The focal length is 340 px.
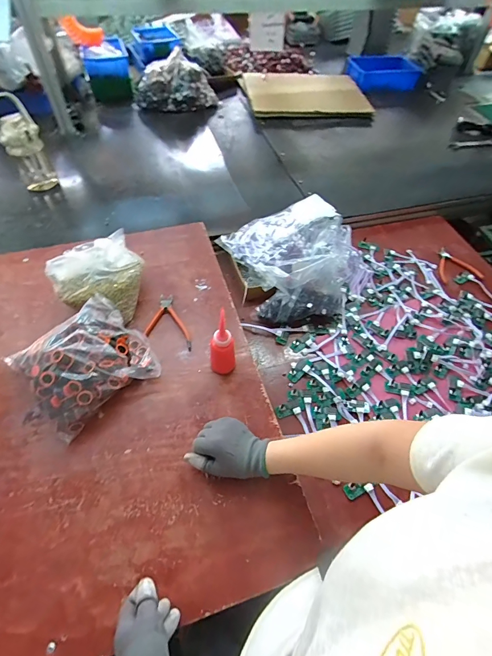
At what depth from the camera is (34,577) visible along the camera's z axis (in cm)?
46.3

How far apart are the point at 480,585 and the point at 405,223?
108.6 cm

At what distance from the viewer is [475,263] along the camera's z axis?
3.298 feet

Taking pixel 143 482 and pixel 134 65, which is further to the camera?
pixel 134 65

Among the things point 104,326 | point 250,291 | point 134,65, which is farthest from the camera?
point 134,65

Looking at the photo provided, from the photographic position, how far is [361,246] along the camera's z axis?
1.02 metres

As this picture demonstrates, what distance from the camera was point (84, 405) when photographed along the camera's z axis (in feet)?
1.84

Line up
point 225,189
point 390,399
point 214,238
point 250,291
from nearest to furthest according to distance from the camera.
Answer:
point 390,399, point 250,291, point 214,238, point 225,189

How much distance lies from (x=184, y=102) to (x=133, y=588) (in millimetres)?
1524

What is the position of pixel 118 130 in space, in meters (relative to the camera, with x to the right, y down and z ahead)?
(-0.457, -0.705, 1.228)

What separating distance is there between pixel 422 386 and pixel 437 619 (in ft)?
2.01

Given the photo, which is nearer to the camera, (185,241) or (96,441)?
(96,441)

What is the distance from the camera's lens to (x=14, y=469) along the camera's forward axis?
539 millimetres

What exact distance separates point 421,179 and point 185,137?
901mm

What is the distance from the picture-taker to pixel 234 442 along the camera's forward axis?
52.4cm

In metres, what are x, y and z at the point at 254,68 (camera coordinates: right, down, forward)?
(0.037, -1.176, 1.559)

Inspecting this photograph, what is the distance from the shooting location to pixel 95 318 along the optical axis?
631mm

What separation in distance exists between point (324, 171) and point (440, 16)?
127.4 centimetres

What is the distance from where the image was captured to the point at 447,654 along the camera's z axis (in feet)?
0.59

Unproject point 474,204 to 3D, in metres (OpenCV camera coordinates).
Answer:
(0.773, -0.420, 1.166)

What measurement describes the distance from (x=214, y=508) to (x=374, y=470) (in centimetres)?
25.0

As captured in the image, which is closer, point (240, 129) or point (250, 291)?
point (250, 291)

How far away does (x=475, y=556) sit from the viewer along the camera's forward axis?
0.687 ft
